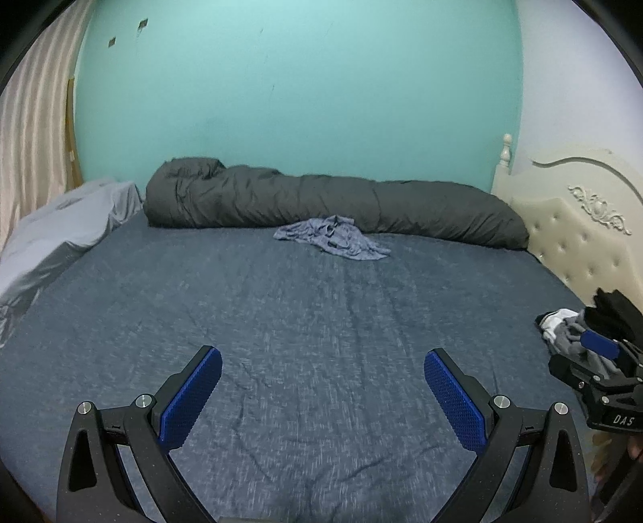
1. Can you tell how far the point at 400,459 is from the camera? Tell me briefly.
The depth is 0.308 m.
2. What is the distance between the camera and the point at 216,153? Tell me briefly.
It's about 1.063 m away.
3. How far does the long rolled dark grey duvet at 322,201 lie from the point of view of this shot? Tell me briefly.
It's about 0.891 m away.
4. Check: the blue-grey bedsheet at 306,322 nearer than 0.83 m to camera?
yep
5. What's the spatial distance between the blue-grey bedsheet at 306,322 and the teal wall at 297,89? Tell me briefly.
Approximately 1.047 m.
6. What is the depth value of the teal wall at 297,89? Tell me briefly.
Roughly 0.919 m from the viewpoint.
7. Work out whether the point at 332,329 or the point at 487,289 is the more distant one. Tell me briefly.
The point at 487,289 lies farther out.
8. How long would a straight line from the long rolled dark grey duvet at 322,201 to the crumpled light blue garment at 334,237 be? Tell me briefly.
roughly 0.157 m
